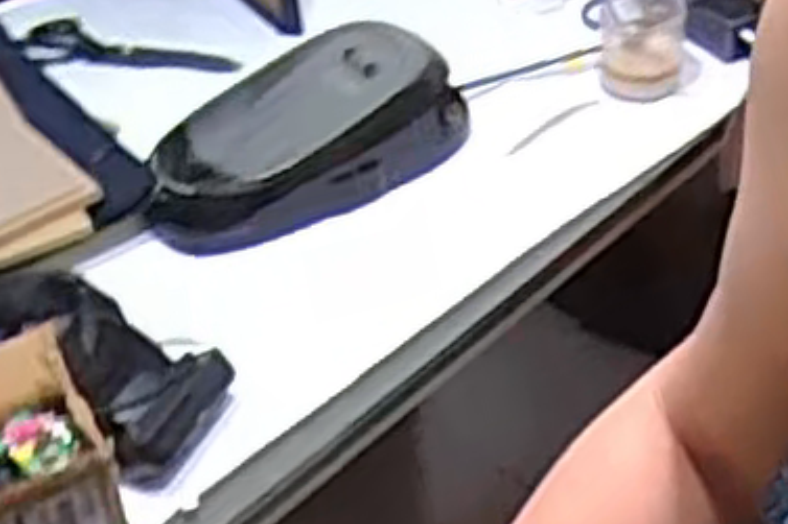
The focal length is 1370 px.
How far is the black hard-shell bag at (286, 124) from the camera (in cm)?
123.1
